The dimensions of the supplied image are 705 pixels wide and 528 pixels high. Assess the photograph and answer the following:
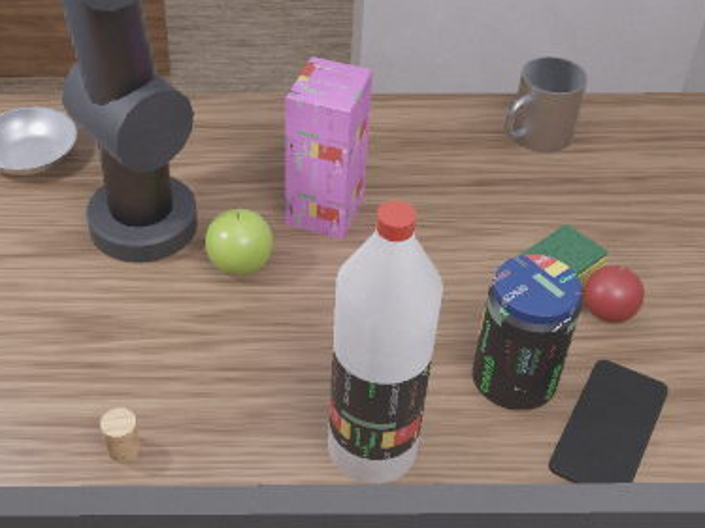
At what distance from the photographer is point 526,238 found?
1239 mm

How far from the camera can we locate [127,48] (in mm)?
1003

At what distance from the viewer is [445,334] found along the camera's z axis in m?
1.125

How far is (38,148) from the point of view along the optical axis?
51.67 inches

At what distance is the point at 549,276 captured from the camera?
3.243ft

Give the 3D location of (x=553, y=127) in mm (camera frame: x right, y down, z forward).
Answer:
(255, -174, 1325)

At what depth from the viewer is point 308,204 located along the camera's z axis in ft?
3.941

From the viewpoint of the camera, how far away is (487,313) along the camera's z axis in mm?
1001

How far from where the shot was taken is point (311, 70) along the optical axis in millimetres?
1140

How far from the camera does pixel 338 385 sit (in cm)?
91.4
